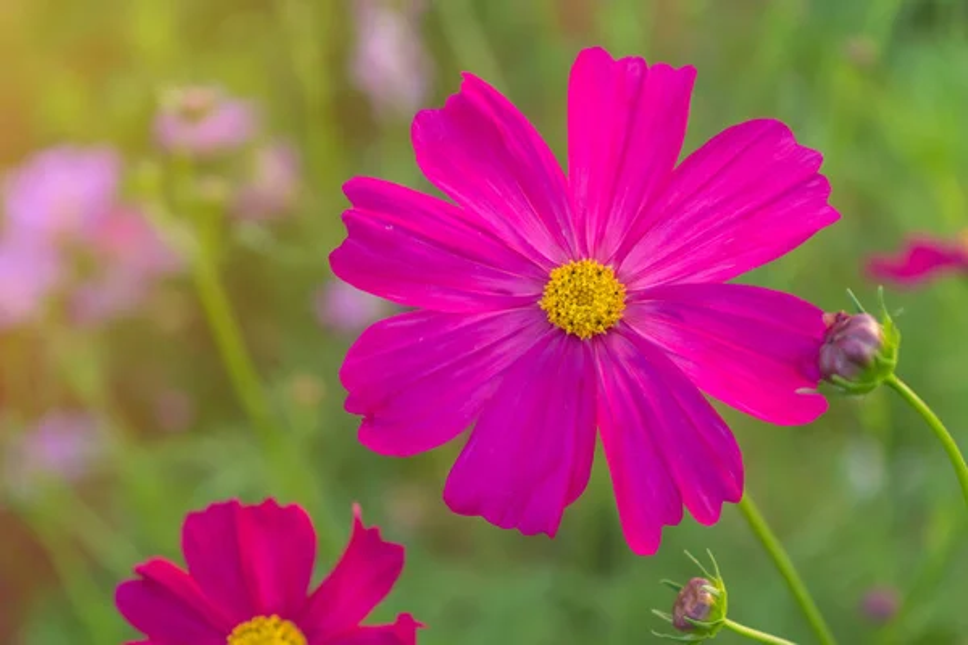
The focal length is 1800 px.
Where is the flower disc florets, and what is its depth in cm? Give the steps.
Location: (583, 299)
Edges: (542, 294), (623, 302)
Span in the image = √((623 - 542)² + (302 - 294)²) = 81 px
Physical span ≈ 1.2 cm
Depth = focal length · physical span / span in the image = 1800 · 1.2 / 81 = 26.7 cm
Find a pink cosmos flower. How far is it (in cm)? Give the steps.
Location: (583, 300)
Edges: (346, 387), (830, 208)
Span in the image = √((830 - 346)² + (387 - 208)²) = 516 px
Physical span ≈ 7.4 cm
Depth = focal length · physical span / span in the image = 1800 · 7.4 / 516 = 25.8 cm
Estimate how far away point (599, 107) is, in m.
0.258
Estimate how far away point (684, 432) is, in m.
0.251
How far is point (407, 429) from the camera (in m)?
0.251
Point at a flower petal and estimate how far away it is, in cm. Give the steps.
Location: (660, 442)
Edges: (623, 332), (700, 523)
Span in the image = √((700 - 623)² + (523 - 332)²) = 206 px
Physical span ≈ 2.9 cm
Depth = focal length · physical span / span in the image = 1800 · 2.9 / 206 = 25.3 cm
